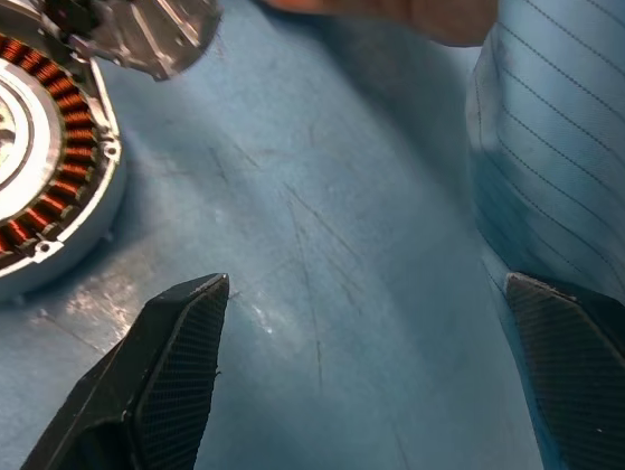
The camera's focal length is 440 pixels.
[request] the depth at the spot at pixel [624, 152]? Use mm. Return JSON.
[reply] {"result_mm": 73}
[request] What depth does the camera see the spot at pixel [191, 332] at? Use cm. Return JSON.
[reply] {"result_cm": 7.8}
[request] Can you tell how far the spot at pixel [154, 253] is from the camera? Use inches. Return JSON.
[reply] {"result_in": 6.3}
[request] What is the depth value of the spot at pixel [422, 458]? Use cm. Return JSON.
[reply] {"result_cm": 17.1}
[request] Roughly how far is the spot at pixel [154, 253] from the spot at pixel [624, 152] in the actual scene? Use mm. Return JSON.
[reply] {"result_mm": 141}
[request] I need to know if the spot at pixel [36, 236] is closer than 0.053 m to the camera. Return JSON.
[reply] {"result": false}
